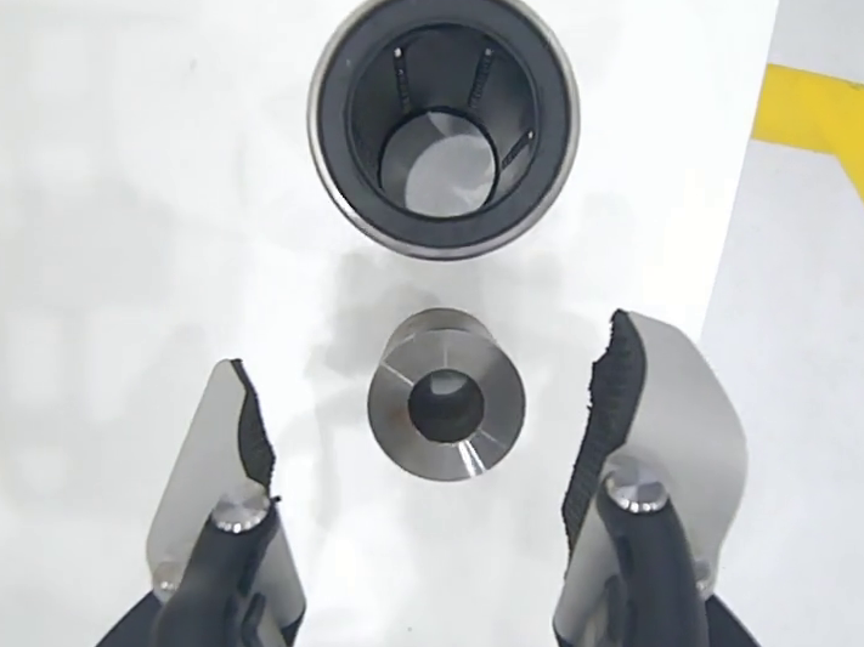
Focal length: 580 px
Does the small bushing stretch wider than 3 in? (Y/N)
N
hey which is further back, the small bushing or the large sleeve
the large sleeve
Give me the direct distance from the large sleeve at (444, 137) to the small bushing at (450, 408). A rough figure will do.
3 in
